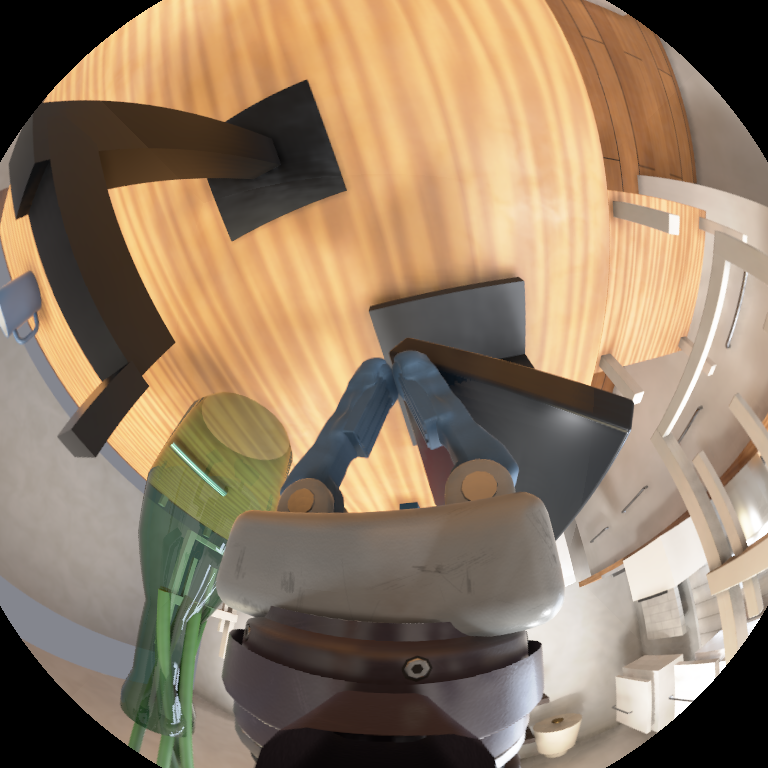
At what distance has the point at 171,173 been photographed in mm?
64

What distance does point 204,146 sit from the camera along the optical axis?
0.063 m

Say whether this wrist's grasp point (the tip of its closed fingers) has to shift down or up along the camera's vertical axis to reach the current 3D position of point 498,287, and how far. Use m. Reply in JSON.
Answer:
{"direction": "up", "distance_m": 0.065}

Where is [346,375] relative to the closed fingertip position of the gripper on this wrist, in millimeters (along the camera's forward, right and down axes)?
(128, -41, -3)

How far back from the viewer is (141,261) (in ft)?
0.556

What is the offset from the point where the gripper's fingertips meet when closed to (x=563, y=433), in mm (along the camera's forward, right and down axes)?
(-43, 59, 23)

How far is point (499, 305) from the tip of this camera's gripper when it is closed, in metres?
0.115

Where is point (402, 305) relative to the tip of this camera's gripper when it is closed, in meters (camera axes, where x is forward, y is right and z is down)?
(0.066, 0.008, -0.052)

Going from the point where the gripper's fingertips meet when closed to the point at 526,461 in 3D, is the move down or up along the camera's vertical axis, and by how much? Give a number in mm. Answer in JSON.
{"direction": "down", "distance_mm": 39}

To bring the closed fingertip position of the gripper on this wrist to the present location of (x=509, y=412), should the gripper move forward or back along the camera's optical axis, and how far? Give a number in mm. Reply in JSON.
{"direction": "back", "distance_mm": 28}

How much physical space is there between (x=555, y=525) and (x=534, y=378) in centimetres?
9.4

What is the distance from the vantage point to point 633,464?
1.017 metres

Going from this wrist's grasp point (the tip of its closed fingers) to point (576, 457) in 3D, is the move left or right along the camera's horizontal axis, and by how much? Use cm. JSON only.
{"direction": "right", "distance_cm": 6.7}

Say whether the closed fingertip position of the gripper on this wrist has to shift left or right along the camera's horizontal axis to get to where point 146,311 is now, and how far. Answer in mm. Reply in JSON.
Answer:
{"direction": "left", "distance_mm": 69}

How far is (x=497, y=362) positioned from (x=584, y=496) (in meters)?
0.072

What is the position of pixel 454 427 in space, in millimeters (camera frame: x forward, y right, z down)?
(80, 22, 13)

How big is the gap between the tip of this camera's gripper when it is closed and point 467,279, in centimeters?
11.6

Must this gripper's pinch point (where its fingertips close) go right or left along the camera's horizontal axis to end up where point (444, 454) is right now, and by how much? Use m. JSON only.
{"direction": "right", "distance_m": 0.031}

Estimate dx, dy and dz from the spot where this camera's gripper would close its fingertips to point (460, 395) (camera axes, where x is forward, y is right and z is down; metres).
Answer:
(-0.013, 0.027, 0.010)

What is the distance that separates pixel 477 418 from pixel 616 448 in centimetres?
6.0
